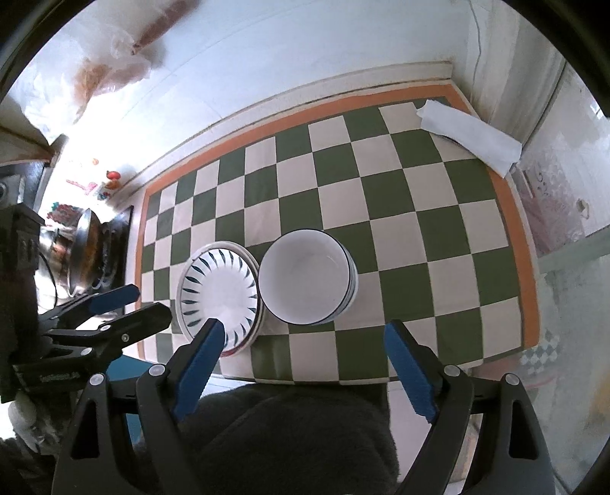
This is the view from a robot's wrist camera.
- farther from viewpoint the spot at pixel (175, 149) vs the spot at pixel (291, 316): the spot at pixel (175, 149)
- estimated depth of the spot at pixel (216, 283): 16.0 inches
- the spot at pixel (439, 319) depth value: 11.4 inches
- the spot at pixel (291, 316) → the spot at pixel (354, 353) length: 5.4 inches
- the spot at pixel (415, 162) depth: 13.3 inches
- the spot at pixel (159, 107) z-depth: 15.0 inches
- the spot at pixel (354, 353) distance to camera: 12.9 inches
